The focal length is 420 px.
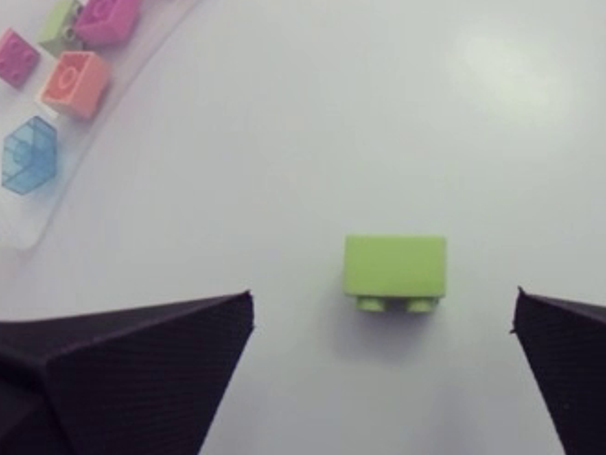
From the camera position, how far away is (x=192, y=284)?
0.175m

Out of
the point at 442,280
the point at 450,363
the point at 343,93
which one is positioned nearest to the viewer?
the point at 442,280

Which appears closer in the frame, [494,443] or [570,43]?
[494,443]

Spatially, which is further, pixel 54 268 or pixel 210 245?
pixel 54 268

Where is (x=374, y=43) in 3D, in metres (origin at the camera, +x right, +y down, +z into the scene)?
(0.031, -0.085, 0.178)

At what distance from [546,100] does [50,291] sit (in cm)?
26.4

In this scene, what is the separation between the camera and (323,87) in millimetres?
179

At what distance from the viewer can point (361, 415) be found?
147mm

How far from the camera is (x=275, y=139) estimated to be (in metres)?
0.179

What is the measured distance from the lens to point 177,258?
17.9 cm

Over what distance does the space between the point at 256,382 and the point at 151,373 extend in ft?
0.319

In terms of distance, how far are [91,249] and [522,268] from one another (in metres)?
0.198

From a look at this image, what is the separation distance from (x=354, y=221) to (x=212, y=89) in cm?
9.7

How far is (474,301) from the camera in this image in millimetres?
145

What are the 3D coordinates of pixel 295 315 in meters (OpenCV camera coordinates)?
(-0.004, 0.034, 0.161)

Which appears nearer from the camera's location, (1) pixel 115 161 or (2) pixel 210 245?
(2) pixel 210 245

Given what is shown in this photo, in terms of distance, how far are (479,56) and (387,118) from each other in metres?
0.053

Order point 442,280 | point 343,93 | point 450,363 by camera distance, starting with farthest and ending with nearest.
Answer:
1. point 343,93
2. point 450,363
3. point 442,280

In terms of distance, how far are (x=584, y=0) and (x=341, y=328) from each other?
20.2cm

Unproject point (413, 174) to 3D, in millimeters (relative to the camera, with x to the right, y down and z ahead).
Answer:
(44, -21, 161)

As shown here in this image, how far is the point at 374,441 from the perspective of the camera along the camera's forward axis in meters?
0.144

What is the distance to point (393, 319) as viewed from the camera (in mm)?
151

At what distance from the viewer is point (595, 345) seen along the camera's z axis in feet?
0.202
